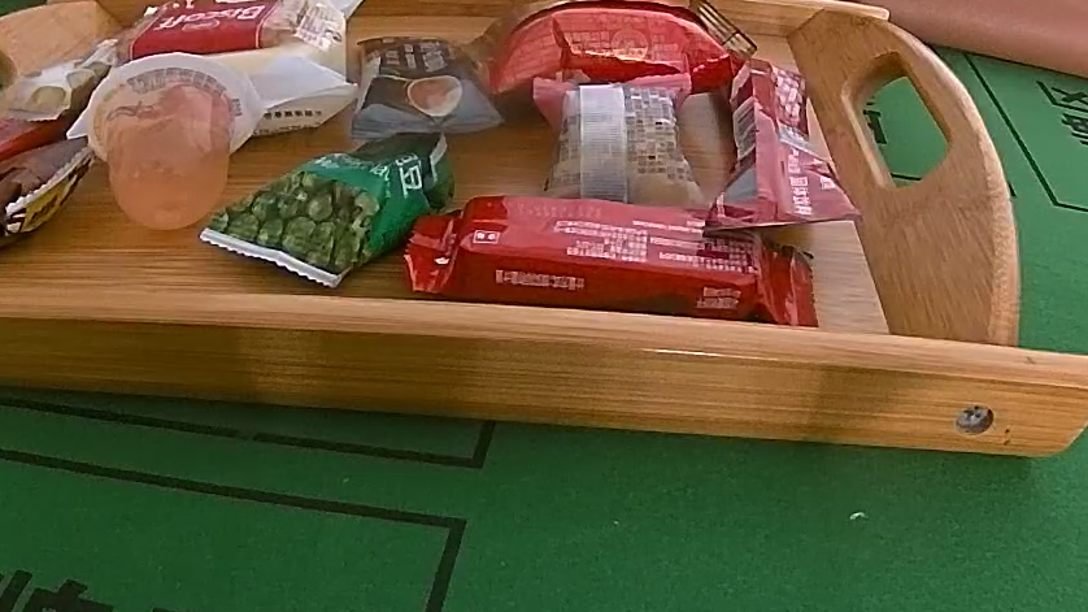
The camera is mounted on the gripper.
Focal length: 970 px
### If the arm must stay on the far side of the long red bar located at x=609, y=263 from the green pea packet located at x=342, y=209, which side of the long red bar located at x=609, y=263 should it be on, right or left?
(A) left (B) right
B

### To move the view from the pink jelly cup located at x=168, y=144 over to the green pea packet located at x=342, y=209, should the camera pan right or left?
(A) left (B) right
B

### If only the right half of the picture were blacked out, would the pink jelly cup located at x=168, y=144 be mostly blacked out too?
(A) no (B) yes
A

